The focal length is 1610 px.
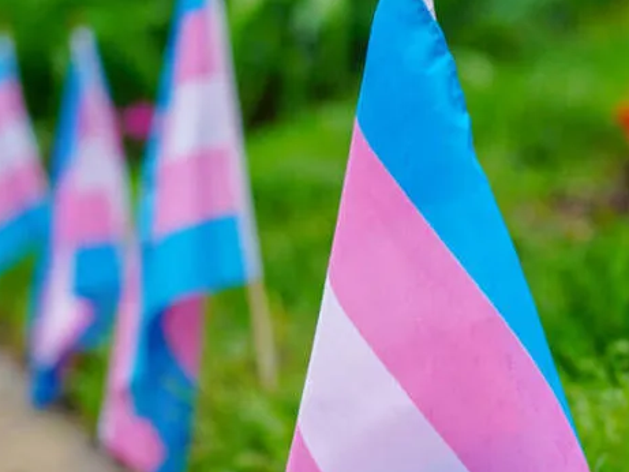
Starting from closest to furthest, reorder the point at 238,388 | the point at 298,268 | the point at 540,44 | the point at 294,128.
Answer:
the point at 238,388
the point at 298,268
the point at 294,128
the point at 540,44

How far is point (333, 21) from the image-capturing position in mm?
7191

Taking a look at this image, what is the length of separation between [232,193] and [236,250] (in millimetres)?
132

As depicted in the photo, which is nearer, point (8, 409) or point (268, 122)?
point (8, 409)

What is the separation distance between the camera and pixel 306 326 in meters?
4.23

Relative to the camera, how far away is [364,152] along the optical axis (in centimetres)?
221

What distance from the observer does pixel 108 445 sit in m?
3.72

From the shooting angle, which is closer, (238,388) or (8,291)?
(238,388)

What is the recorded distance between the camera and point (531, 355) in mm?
2109

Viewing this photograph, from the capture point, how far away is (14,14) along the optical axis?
7.98 m

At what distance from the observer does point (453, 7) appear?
7984 millimetres

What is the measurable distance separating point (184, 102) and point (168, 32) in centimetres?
426

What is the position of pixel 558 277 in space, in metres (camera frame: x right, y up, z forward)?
(0.59, -0.10, 3.91)

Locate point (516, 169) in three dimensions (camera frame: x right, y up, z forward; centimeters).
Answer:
(72, 24, 577)

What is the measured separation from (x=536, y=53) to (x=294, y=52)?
1509mm

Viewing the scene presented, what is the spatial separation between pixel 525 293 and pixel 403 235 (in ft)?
0.59

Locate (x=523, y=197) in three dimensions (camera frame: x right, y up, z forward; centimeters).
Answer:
(68, 13, 531)

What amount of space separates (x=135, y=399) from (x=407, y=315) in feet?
5.05

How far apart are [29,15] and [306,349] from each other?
4.36 m

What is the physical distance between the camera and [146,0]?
782cm

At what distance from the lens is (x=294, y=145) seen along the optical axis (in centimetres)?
653

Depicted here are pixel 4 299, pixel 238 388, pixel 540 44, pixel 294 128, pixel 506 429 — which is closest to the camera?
pixel 506 429

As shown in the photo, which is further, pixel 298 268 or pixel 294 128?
pixel 294 128
